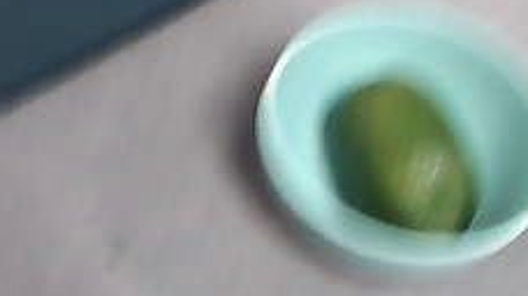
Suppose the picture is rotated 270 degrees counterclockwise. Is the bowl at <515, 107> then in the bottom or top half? Bottom.
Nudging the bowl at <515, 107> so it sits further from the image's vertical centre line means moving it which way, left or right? Right.
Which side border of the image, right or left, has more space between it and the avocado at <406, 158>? Left.
